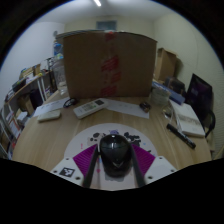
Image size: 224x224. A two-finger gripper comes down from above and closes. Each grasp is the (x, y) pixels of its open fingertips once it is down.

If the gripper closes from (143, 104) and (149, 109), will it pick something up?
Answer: No

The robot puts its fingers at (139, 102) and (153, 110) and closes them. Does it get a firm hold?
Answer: Yes

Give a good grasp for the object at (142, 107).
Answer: [[136, 104], [153, 109]]

